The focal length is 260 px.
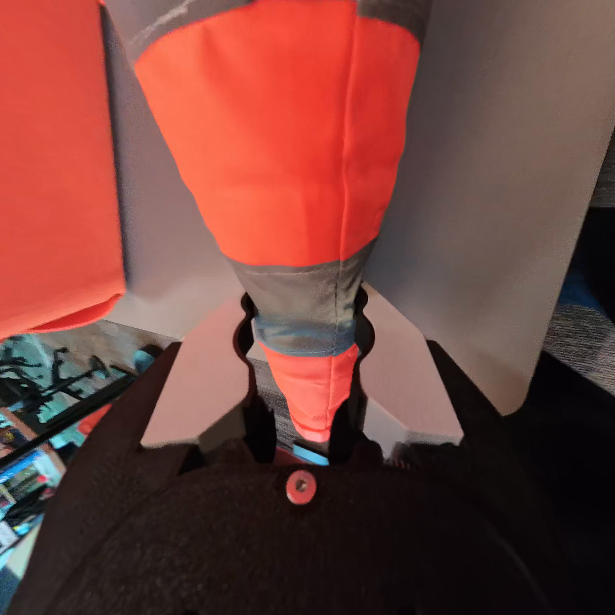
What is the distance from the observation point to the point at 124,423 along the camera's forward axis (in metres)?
0.07

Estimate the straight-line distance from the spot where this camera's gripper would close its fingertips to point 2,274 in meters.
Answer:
0.26

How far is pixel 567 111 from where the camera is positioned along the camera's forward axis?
0.12 metres

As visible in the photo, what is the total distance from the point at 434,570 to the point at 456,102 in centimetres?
18.4

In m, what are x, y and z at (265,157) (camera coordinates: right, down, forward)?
(-0.011, -0.040, 0.069)

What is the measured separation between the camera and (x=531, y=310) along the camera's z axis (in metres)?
0.15

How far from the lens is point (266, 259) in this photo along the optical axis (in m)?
0.09

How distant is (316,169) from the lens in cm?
7.2

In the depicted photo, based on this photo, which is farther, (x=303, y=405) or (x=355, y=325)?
(x=303, y=405)

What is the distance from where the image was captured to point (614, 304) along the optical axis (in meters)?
0.30

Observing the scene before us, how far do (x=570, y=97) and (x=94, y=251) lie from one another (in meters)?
0.38

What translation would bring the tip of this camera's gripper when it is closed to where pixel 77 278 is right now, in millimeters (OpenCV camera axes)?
(-243, -16, 119)

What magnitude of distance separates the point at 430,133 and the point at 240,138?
0.418 feet

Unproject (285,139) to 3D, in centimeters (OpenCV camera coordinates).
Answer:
(-0.6, -4.3, 6.6)

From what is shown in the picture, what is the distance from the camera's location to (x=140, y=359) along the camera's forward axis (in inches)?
70.09

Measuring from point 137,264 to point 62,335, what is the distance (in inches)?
124.26

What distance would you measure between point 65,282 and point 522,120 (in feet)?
1.26

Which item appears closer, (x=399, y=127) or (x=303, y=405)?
(x=399, y=127)

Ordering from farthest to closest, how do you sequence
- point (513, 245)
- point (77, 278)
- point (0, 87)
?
point (77, 278), point (0, 87), point (513, 245)

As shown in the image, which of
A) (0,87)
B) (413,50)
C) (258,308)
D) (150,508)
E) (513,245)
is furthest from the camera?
(0,87)

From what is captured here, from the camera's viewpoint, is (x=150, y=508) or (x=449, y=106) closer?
(x=150, y=508)

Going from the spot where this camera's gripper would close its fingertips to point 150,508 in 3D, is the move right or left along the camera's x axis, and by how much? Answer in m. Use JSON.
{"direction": "left", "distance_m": 0.028}

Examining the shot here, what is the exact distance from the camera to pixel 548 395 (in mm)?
299

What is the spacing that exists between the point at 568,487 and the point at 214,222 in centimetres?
35.6

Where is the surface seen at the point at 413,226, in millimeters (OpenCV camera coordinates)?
(68, -51, 165)

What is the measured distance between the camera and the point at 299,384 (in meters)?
0.15

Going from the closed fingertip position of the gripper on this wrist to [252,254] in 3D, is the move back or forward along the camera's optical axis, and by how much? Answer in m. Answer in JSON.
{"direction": "back", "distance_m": 0.063}
